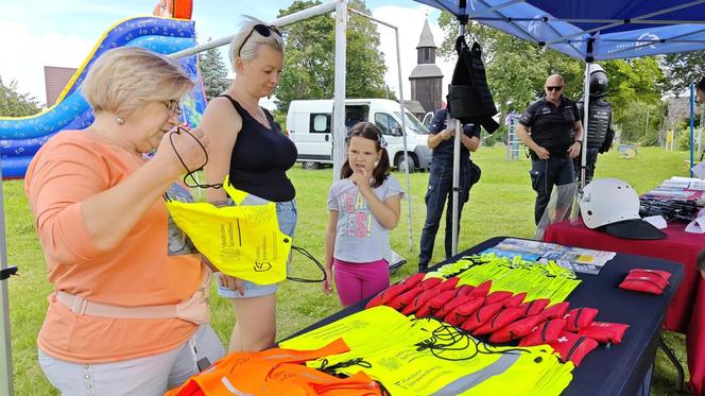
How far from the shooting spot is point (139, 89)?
2.94ft

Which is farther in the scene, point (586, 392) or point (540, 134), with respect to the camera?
point (540, 134)

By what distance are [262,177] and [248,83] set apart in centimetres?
34

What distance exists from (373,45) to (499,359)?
3664 centimetres

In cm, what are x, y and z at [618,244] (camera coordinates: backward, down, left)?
(-247, 25, -144)

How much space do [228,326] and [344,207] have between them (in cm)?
145

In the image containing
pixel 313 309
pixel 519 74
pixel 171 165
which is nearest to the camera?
pixel 171 165

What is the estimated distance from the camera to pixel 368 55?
34.3m

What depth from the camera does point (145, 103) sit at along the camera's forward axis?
920 mm

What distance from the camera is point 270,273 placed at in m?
1.13

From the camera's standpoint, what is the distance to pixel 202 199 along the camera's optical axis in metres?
1.40

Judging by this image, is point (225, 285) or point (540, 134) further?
point (540, 134)

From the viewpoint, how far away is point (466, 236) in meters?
5.63

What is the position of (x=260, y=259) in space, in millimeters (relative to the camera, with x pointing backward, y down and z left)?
(-1110, 150, 224)

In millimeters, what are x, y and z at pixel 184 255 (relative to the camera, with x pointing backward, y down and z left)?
(-1042, 131, 385)

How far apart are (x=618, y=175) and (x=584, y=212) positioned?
10146mm

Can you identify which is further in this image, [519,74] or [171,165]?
[519,74]

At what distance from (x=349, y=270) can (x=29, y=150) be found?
7258 mm

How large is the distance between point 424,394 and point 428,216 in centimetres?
313

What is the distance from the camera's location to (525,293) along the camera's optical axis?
1.53 m

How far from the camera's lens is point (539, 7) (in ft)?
12.0

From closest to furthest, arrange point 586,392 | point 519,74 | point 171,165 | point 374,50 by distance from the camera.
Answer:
point 171,165
point 586,392
point 519,74
point 374,50

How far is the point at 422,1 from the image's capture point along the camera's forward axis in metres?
3.29
